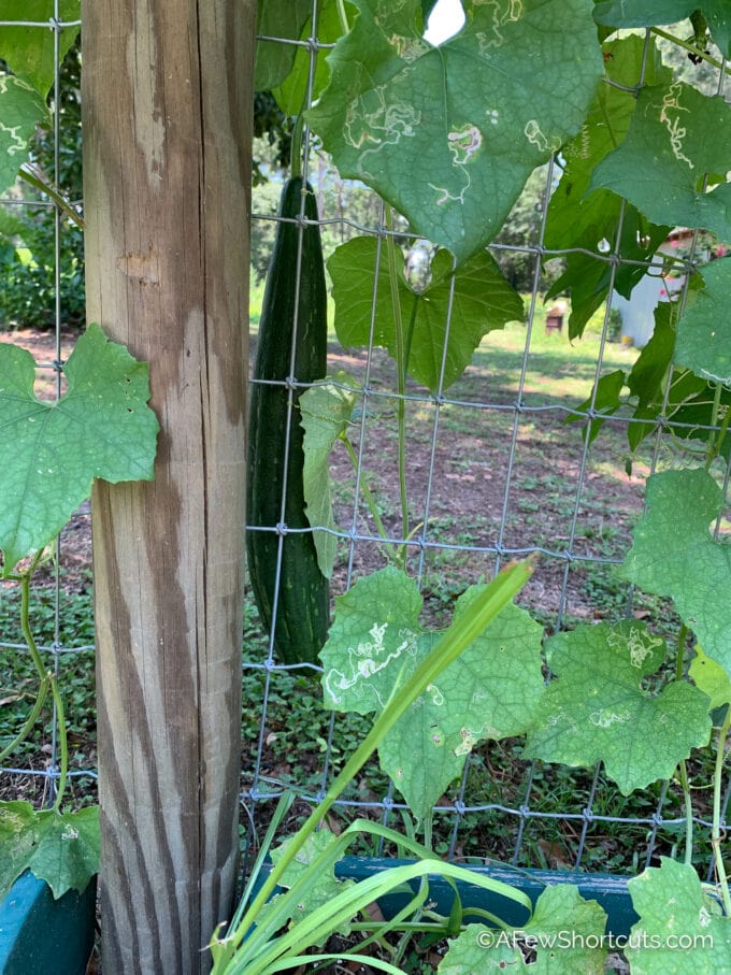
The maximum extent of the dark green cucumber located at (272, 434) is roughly 13.9 in.
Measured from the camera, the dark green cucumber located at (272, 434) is 32.0 in away.
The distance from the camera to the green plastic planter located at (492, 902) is 31.3 in.
